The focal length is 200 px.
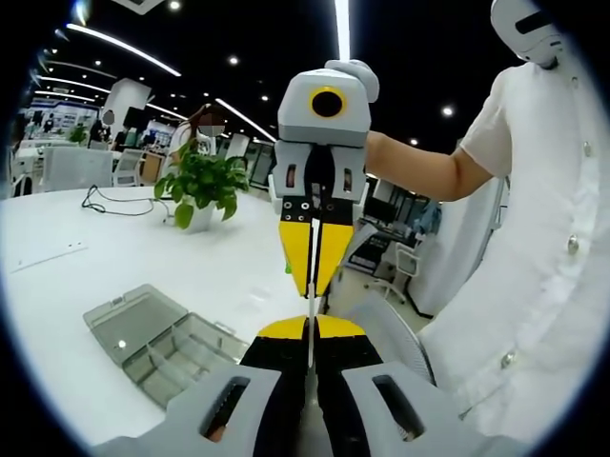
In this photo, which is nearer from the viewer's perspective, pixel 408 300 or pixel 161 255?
pixel 161 255

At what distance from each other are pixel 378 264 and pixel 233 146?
435.8cm

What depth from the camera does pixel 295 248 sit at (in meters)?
0.122

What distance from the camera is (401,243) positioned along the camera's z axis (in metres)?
2.643

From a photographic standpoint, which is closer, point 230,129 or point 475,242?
point 475,242

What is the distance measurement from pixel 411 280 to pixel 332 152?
2732 mm

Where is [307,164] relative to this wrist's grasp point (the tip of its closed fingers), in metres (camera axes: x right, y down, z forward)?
(-0.005, -0.110, 0.043)

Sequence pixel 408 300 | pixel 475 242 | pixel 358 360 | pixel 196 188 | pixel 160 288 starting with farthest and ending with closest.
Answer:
pixel 408 300
pixel 475 242
pixel 196 188
pixel 160 288
pixel 358 360

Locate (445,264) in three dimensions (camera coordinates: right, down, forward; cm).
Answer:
(147.5, 39.7, 178.9)

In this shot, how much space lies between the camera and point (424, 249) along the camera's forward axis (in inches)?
91.53

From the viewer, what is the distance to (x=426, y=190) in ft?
0.928

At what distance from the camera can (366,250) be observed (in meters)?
2.865

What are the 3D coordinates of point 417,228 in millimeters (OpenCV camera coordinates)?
(1509, 19, 2506)

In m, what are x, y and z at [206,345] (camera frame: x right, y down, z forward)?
(-0.160, 0.182, 0.242)

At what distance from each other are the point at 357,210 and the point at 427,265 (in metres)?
2.514

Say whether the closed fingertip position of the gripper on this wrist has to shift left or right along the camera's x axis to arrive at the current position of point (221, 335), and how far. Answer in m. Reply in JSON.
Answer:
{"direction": "left", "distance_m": 0.130}

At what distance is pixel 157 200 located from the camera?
0.776 metres

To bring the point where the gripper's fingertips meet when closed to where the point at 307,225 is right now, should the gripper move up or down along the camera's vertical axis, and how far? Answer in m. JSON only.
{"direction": "up", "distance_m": 0.060}

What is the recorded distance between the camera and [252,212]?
1.231m

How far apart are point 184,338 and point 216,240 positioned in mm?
456

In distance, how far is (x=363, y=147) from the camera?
16.4 centimetres

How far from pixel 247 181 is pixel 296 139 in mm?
576

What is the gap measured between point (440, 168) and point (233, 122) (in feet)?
18.204

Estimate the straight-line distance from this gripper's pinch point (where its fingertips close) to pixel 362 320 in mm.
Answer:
214

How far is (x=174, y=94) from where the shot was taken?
3622 millimetres

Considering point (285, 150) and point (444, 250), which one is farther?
point (444, 250)

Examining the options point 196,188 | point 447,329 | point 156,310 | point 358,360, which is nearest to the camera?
point 358,360
